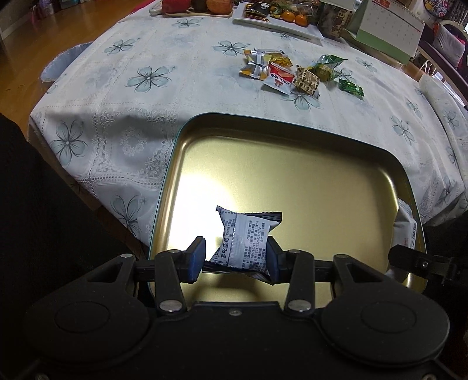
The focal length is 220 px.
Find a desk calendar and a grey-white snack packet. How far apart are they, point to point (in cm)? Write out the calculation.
Desk calendar: pixel (385, 32), depth ≈ 42.4 cm
Grey-white snack packet: pixel (245, 238), depth ≈ 14.5 cm
Gap in the image plane ≈ 71.1 cm
Depth gap = 42.4 - 14.5 = 27.9 cm
Straight-line distance = √(gap in the image plane² + depth gap²) = √(71.1² + 27.9²) = 76.4 cm
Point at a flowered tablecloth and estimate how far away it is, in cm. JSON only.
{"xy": [146, 78], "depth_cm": 30.5}
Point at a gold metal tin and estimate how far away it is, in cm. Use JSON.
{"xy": [292, 163], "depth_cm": 25.7}
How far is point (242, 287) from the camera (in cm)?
18.9
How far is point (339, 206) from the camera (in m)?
0.241
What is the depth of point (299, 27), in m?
0.495
